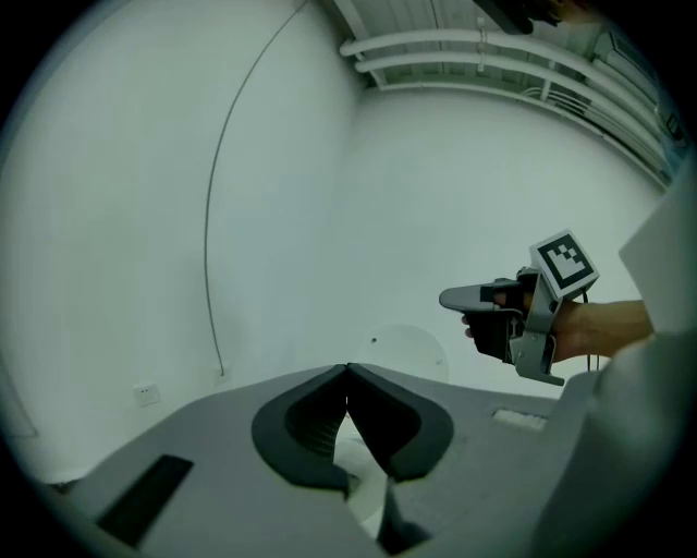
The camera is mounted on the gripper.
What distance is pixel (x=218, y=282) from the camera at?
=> ~56.3 cm
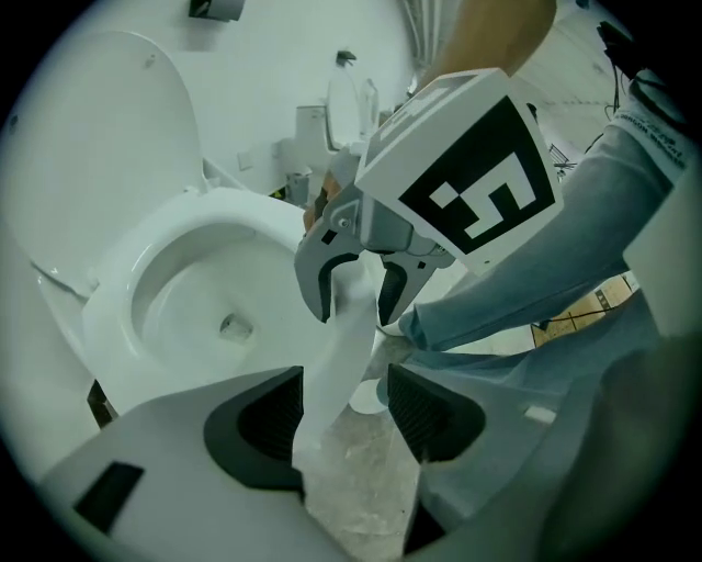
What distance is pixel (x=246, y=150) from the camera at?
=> ~60.4 cm
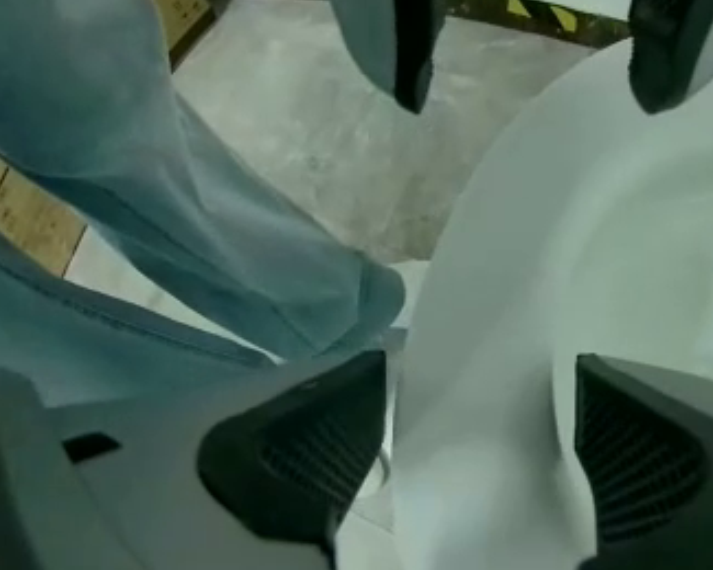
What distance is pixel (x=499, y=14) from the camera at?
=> ~55.2 cm
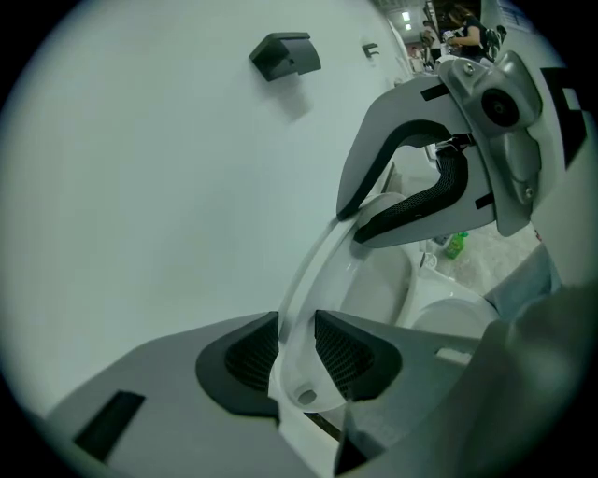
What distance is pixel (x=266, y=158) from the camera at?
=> ~35.0 cm
